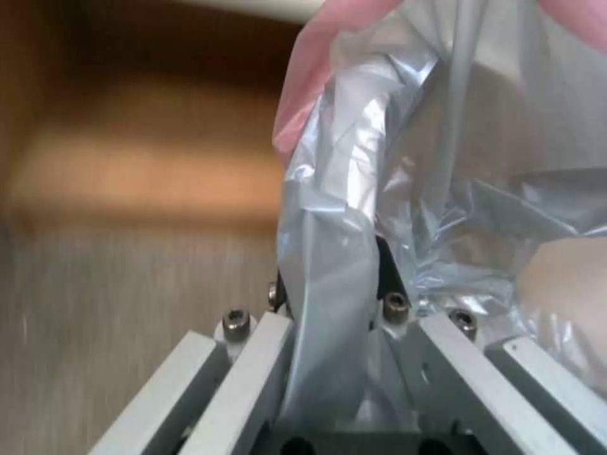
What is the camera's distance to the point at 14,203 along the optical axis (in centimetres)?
38.2

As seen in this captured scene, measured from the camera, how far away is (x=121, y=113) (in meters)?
0.48

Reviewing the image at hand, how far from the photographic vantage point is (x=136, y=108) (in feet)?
1.61

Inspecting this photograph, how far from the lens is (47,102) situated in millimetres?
446

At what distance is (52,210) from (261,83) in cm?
36.1

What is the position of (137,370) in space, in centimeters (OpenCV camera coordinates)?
(-21.1, 13.6, 38.8)

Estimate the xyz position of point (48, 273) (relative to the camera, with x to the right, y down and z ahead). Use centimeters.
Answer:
(-34.7, 4.8, 41.5)

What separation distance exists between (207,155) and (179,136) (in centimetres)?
5.1

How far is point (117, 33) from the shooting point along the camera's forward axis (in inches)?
22.02

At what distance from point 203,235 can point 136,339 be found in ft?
0.45

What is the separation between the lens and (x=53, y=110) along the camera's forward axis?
45.2cm

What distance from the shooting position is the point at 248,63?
60.5 cm

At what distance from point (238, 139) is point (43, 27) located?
29.3cm

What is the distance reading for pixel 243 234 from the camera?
46.8 centimetres

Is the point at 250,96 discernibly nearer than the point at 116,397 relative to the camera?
No

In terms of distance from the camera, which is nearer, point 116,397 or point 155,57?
point 116,397

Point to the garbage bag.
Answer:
(353, 214)
